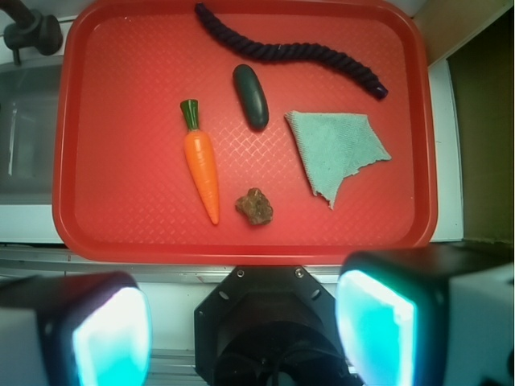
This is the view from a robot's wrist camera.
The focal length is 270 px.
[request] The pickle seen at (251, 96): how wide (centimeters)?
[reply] Best guess: 2.6 centimeters.
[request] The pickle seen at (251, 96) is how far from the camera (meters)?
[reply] Looks like 0.270 meters.
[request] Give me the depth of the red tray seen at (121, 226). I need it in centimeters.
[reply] Around 27.7 centimeters.
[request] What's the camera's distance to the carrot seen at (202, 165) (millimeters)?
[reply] 264 millimeters.
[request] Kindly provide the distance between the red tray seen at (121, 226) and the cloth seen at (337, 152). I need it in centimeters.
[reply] Roughly 23.9 centimeters in a straight line.
